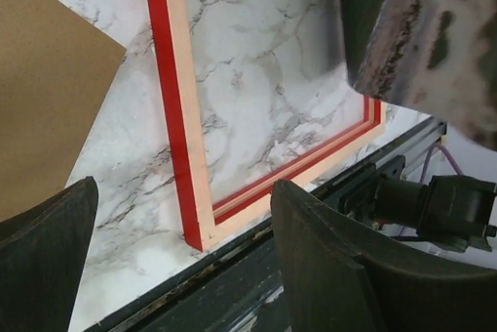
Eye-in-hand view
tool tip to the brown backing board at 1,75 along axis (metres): 0.067
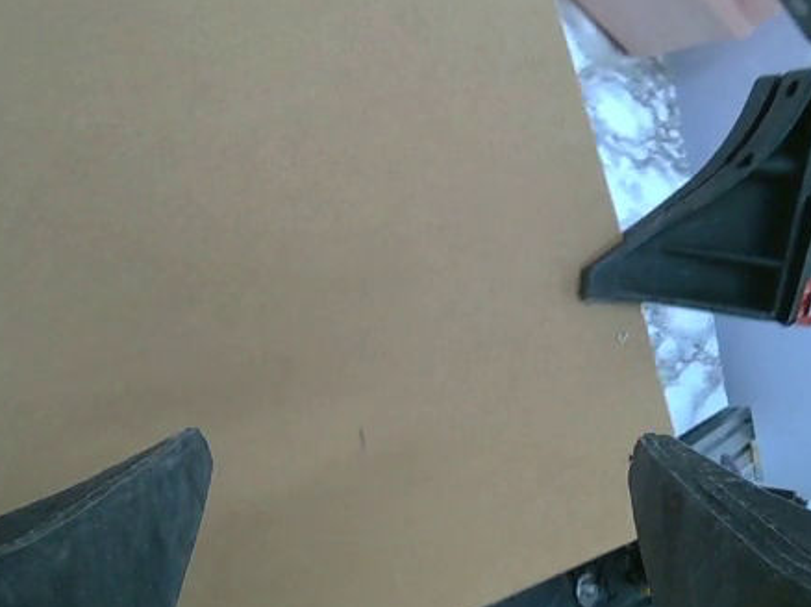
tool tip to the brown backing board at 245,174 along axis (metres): 0.129
